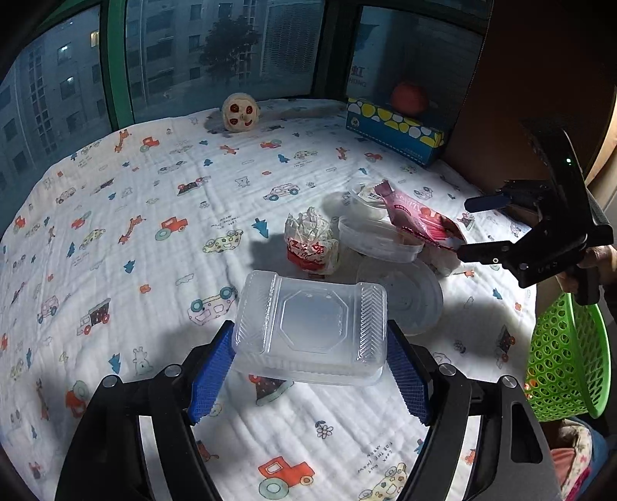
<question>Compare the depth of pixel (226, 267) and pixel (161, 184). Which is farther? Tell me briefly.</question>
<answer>pixel (161, 184)</answer>
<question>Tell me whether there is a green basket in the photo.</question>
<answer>Yes, there is a green basket on the right side.</answer>
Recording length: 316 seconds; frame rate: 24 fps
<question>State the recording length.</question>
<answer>316 seconds</answer>
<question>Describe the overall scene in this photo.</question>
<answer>A gripper with blue pads holds a clear plastic container above a surface covered with a white printed cloth. Behind it are a pile of plastic containers and crumpled packaging, a colourful box and a round object with a face-like look. Another dark gripper and a green basket are on the right, and windows at the back look out on buildings.</answer>
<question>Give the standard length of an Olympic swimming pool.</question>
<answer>50 metres</answer>
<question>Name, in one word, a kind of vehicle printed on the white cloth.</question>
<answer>Car</answer>
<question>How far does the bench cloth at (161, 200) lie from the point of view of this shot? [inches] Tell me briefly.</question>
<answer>Close to 11.2 inches.</answer>
